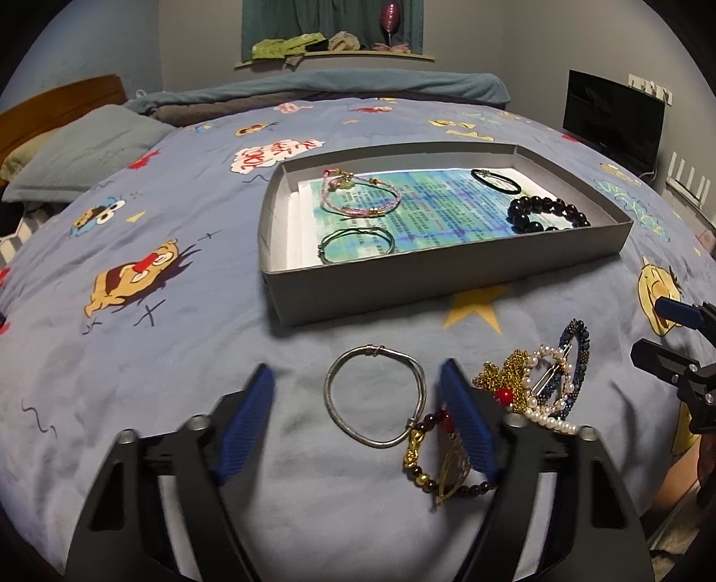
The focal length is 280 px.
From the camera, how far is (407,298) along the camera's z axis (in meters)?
0.14

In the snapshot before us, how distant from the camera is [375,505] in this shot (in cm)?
9.2

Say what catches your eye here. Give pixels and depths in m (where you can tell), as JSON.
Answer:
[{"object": "black bead bracelet", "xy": [548, 215]}, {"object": "dark monitor", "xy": [613, 117]}, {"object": "pink cord bracelet", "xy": [360, 197]}, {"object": "silver bangle", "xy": [375, 394]}, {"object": "grey box", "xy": [448, 278], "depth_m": 0.139}, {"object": "thin green bangle", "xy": [356, 244]}]

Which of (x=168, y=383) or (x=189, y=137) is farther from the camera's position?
(x=189, y=137)

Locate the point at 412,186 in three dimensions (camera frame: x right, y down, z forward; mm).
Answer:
(54, -107, 253)

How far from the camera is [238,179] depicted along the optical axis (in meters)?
0.30

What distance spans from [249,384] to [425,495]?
9.0 cm

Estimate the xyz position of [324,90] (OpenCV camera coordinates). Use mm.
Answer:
(-138, -850, 905)

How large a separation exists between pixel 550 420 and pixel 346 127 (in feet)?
1.86

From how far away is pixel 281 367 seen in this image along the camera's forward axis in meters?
0.12

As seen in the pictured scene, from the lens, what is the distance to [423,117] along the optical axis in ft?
1.88

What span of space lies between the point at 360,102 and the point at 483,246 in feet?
3.17

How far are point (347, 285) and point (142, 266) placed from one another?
191mm

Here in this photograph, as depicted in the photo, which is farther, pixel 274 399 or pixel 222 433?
pixel 274 399

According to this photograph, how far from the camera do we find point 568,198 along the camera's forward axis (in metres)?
0.22

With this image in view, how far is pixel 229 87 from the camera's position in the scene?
828mm

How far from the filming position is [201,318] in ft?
0.45

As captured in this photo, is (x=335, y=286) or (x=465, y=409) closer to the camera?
(x=465, y=409)
